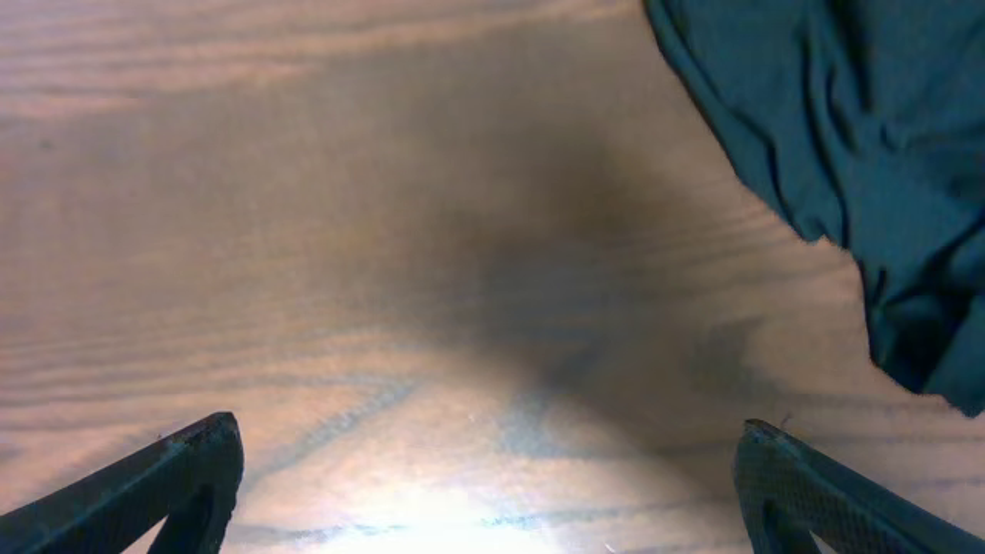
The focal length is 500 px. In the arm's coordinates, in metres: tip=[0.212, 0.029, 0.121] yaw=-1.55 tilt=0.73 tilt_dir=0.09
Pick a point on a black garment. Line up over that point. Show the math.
Black garment: pixel (836, 85)
Going straight down, the gripper lands at: (508, 441)
Gap right in the picture ≈ 0.151 m
Gap up in the picture ≈ 0.155 m
Picture right, in the arm's axes = (cos(yaw), sin(yaw)) = (cos(-1.55), sin(-1.55)) = (0.021, -1.000)
Picture up, in the arm's axes = (-sin(yaw), cos(yaw)) = (1.000, 0.021)
Move = gap right × picture right + gap up × picture up = 0.151 × (0.021, -1.000) + 0.155 × (1.000, 0.021) = (0.158, -0.148) m
New position = tip + move = (0.212, 0.029) + (0.158, -0.148) = (0.370, -0.119) m
Distance to move = √(0.158² + (-0.148)²) = 0.216 m
Lined up already (within 0.02 m)? 0.216 ≥ 0.02, so no
